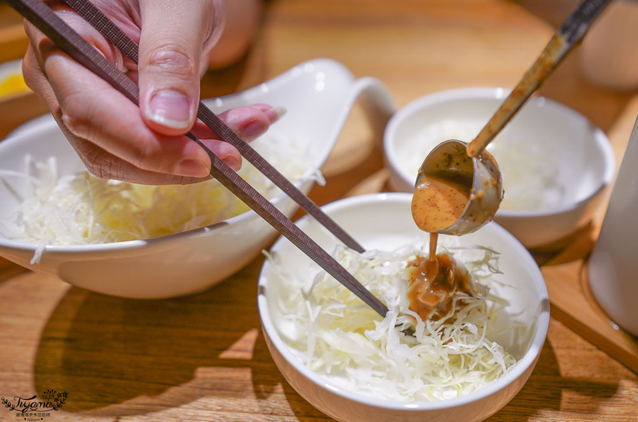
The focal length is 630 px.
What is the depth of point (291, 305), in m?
0.266
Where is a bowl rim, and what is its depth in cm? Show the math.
Position in the image: (410, 406)
Endpoints: (257, 304), (545, 338)
Size in pixels = √((545 − 257)² + (338 − 304)²) = 290 px
Actual size ≈ 10.1 cm
Depth = focal length × actual size / size in pixels = 630 × 10.1 / 290 = 21.9 cm
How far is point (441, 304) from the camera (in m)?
0.242
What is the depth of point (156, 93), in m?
0.202
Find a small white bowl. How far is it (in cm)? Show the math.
Position in the image: (515, 154)
Endpoints: (393, 116), (605, 187)
Size in pixels = √((605 − 393)² + (187 − 116)²) = 224 px
Actual size ≈ 12.2 cm
Depth = focal length × actual size / size in pixels = 630 × 12.2 / 224 = 34.3 cm
